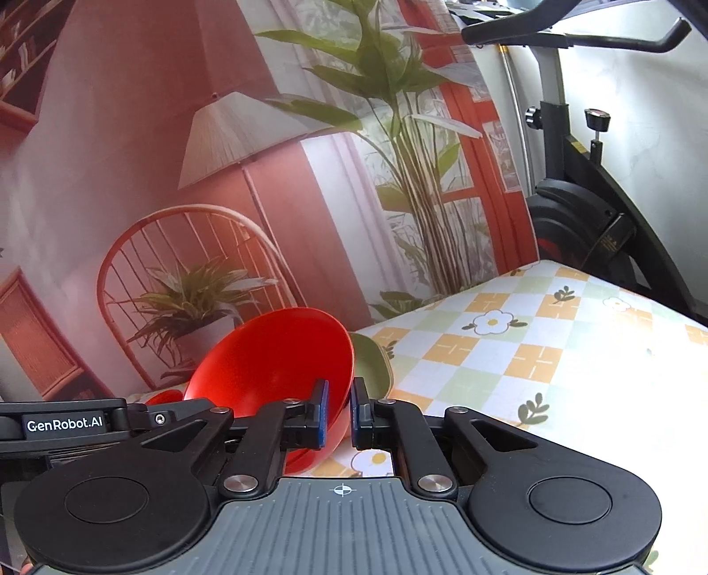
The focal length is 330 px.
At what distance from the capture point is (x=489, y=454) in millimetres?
62

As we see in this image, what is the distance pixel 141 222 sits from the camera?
0.519 metres

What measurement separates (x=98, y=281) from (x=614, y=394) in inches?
32.60

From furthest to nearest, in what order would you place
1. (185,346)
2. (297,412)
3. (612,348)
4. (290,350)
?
1. (185,346)
2. (612,348)
3. (290,350)
4. (297,412)

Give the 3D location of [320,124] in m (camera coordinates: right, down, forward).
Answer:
(-0.031, -0.321, 0.512)

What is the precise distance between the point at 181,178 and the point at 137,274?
207mm

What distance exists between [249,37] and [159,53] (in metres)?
0.170

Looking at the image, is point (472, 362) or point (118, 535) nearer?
point (118, 535)

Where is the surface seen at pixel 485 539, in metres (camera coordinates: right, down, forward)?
(0.024, 0.038, 0.041)

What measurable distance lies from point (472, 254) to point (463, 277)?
5.2cm

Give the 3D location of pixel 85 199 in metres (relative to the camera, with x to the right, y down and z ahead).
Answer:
(-0.484, -0.209, 0.471)

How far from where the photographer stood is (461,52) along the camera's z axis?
1.547ft

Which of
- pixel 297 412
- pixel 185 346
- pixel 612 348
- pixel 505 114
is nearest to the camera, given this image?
pixel 297 412

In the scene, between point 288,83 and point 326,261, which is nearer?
point 288,83

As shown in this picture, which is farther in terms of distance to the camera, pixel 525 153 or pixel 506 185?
pixel 525 153

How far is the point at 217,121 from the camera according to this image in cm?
47.5

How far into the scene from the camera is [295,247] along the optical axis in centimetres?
60.4

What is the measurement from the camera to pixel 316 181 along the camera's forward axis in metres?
0.555

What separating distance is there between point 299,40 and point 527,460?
0.644 metres

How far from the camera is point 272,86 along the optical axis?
1.533 feet

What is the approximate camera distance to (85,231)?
495 mm

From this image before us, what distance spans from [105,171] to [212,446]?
62.7cm

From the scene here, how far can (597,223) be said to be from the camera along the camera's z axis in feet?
1.622
